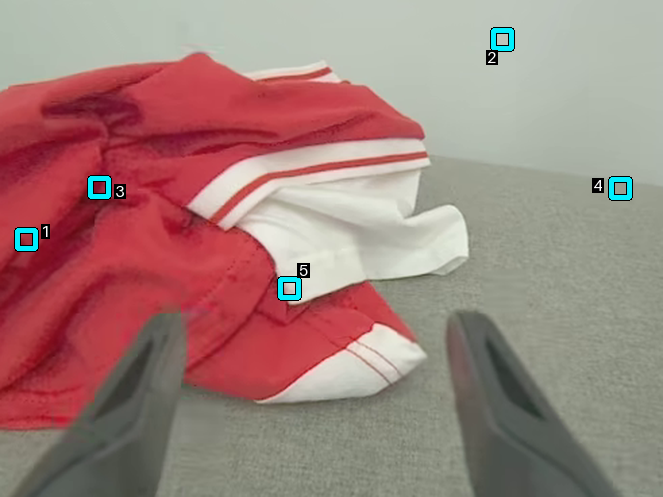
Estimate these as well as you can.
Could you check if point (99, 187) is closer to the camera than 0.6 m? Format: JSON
{"result": true}
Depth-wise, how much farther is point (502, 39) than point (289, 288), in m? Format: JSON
{"result_m": 0.321}
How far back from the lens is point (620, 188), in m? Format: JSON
{"result_m": 0.438}
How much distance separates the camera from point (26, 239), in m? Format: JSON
{"result_m": 0.220}
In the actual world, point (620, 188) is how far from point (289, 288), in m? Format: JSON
{"result_m": 0.278}
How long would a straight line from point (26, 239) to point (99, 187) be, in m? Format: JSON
{"result_m": 0.036}
